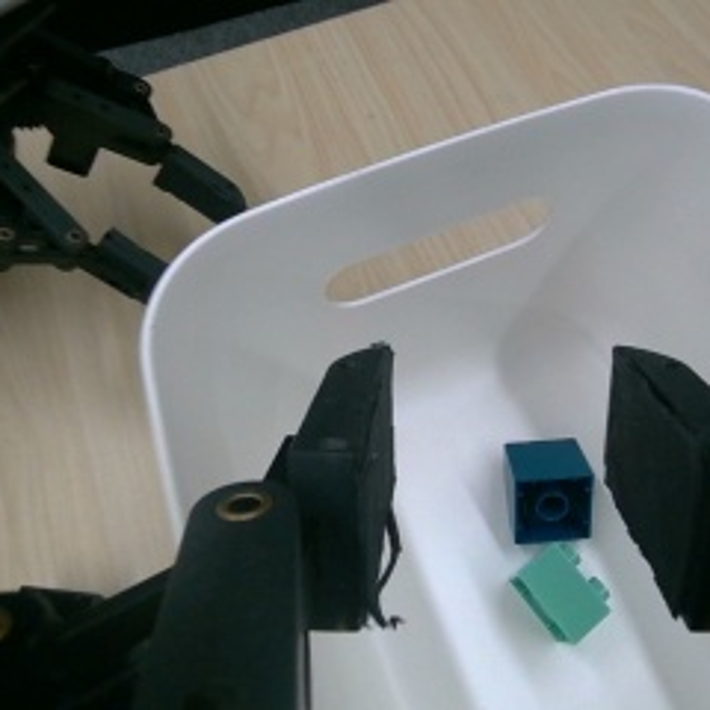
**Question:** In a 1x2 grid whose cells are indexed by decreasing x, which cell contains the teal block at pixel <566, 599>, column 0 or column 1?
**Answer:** Column 0

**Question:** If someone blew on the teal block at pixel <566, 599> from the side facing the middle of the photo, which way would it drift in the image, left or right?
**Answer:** Right

